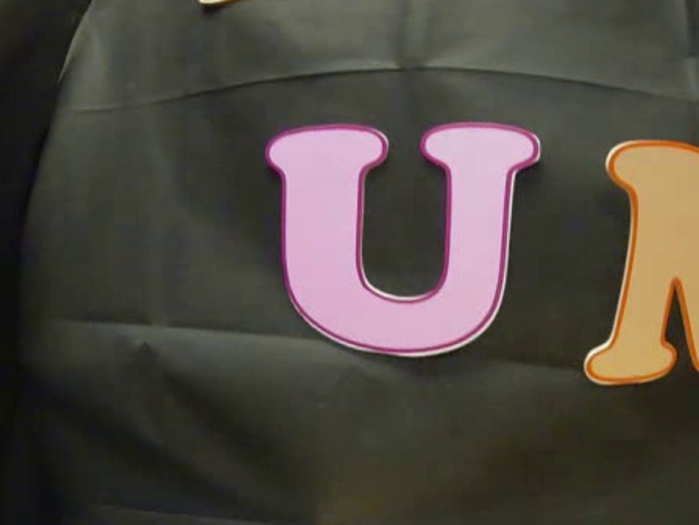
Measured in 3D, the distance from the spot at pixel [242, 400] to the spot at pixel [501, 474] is 35.6 cm.
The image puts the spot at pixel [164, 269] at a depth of 64.6 cm.
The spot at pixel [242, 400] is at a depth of 62.8 cm.
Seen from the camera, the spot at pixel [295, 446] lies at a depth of 61.1 cm.
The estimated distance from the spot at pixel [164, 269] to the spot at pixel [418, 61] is 43.9 cm.
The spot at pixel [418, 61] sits 53.3 cm from the camera.
